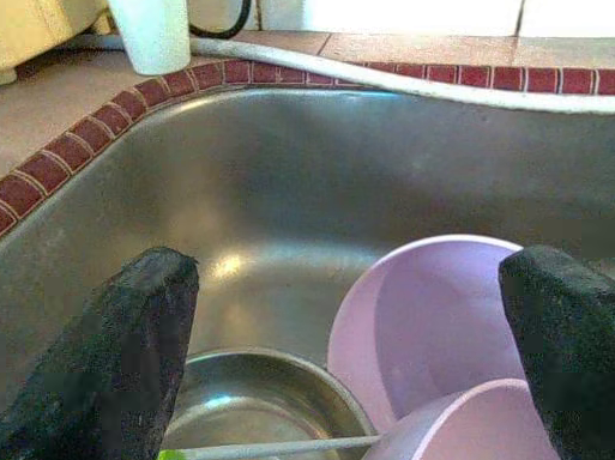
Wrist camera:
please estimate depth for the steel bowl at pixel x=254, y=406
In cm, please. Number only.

26.4

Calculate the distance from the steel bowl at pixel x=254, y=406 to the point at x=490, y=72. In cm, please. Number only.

23.9

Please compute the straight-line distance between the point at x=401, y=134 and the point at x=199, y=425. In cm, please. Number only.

20.3

